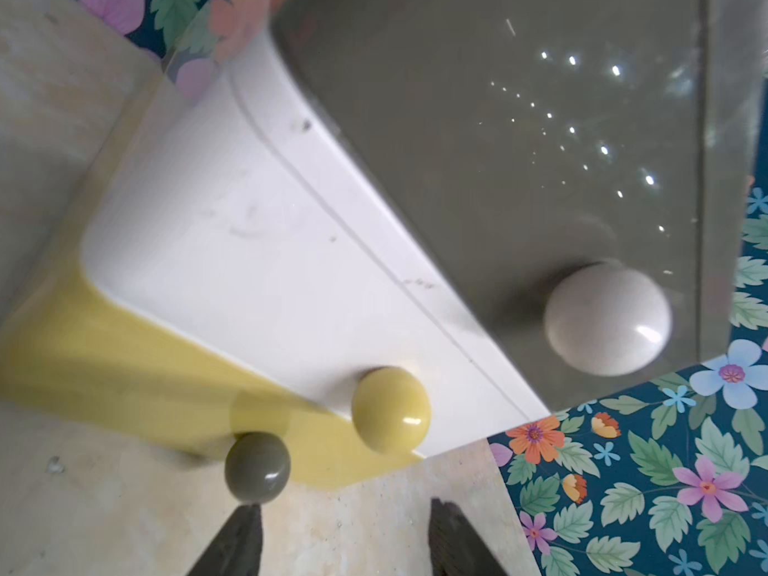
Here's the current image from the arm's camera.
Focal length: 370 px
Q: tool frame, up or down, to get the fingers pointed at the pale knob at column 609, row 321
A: For pointing at the pale knob at column 609, row 321, the required vertical shift in the gripper's own frame is up.
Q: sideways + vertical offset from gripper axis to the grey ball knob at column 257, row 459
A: You'd move 1.6 inches to the left and 1.3 inches down.
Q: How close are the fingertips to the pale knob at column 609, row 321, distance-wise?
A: Something like 3.2 inches.
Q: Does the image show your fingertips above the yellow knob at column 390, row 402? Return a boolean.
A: False.
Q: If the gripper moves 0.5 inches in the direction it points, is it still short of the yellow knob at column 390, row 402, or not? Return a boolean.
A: true
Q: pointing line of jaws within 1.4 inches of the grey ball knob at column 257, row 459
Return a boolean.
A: false
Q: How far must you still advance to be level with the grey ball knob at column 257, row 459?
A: Approximately 2.0 inches.
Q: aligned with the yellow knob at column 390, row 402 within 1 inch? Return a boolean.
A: true
